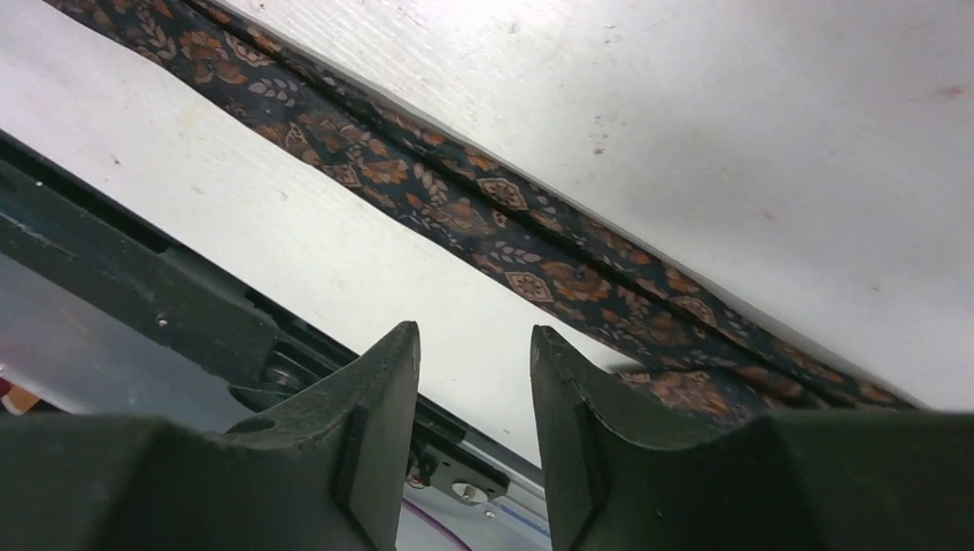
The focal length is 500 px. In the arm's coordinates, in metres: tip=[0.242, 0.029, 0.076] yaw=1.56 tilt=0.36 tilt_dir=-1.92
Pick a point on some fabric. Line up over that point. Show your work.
Fabric: at (721, 372)
Where the gripper would land: (531, 212)
Offset right in the image ≈ 0.090 m
Offset up in the image ≈ -0.061 m
Image right, in the arm's axes = (cos(yaw), sin(yaw)) = (cos(1.56), sin(1.56)) = (0.011, 1.000)
Image up, in the arm's axes = (-sin(yaw), cos(yaw)) = (-1.000, 0.011)
Move = offset right * image right + offset up * image up = 0.090 * (0.011, 1.000) + (-0.061) * (-1.000, 0.011) = (0.062, 0.089) m
Target = tip + move = (0.242, 0.029) + (0.062, 0.089) = (0.304, 0.118) m
Length of the move = sqrt(0.062^2 + 0.089^2) = 0.108 m
Lined up before moving (within 0.02 m)? 0.108 >= 0.02, so no
